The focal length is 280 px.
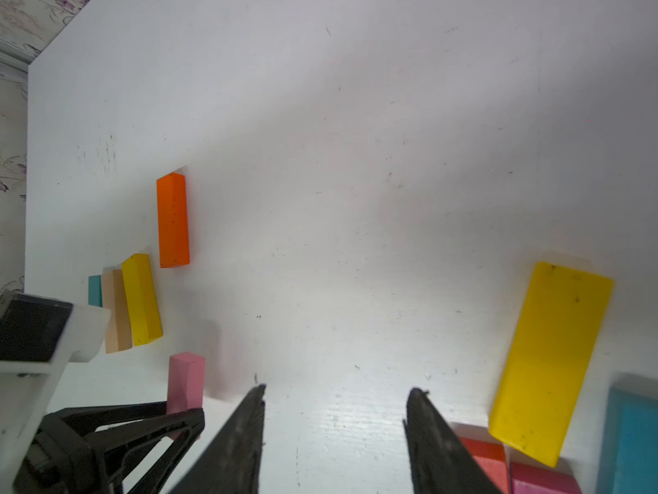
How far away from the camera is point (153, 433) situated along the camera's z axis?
0.20 metres

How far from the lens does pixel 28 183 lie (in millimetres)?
475

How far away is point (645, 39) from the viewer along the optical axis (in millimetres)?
140

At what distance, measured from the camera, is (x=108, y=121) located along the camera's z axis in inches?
14.30

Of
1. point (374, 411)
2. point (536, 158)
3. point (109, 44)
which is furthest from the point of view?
point (109, 44)

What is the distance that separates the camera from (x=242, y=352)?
9.42 inches

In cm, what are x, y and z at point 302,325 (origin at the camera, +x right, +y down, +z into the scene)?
(-2.0, 5.7, 21.6)

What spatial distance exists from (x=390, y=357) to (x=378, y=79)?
182 mm

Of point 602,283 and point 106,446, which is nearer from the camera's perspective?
point 602,283

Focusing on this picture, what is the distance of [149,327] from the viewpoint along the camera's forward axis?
28.3 centimetres

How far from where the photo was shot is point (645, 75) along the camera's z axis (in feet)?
0.46

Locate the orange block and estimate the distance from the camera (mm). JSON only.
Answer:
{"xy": [174, 221], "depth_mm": 272}

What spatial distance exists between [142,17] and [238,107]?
227 mm

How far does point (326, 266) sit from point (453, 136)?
0.389ft

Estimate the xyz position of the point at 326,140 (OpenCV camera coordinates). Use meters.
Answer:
(-0.002, -0.077, 0.215)

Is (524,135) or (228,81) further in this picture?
(228,81)

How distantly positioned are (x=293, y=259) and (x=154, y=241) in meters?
0.18

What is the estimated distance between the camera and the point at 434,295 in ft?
0.58
